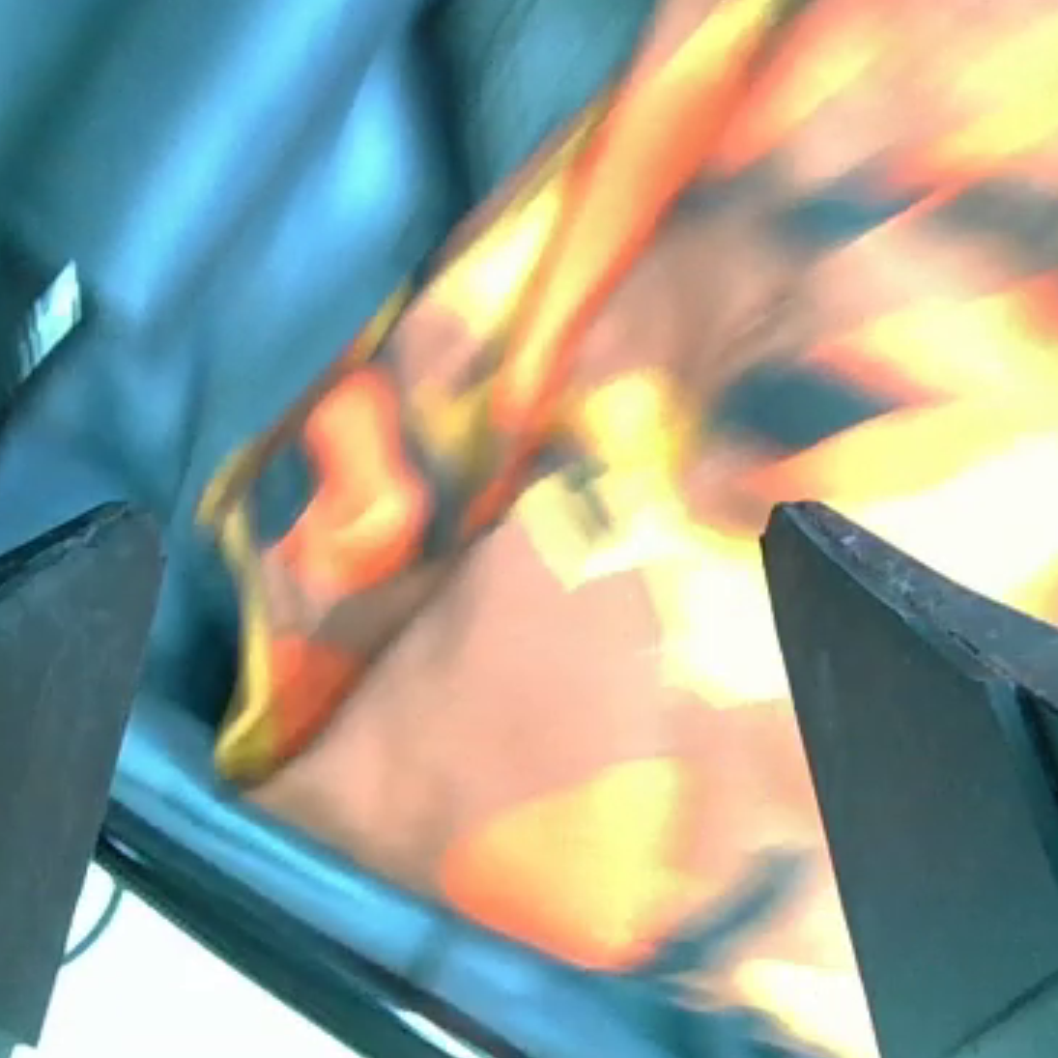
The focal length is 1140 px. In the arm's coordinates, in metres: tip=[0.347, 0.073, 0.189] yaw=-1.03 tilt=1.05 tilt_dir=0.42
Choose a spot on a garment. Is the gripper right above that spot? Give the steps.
Garment: pixel (957, 357)
Going straight down, the gripper lands at: (376, 542)
Error right in the picture ~ 0.121 m
Error up in the picture ~ 0.038 m
Picture right, in the arm's axes = (cos(yaw), sin(yaw)) = (cos(-1.03), sin(-1.03)) = (0.515, -0.857)
Picture up, in the arm's axes = (-sin(yaw), cos(yaw)) = (0.857, 0.515)
Move = error right * picture right + error up * picture up = 0.121 * (0.515, -0.857) + 0.038 * (0.857, 0.515) = (0.095, -0.084) m
Goal = tip + move = (0.347, 0.073) + (0.095, -0.084) = (0.442, -0.011) m
Distance to move = sqrt(0.095**2 + (-0.084)**2) = 0.127 m
Lined up (within 0.02 m)? 0.127 >= 0.02, so no
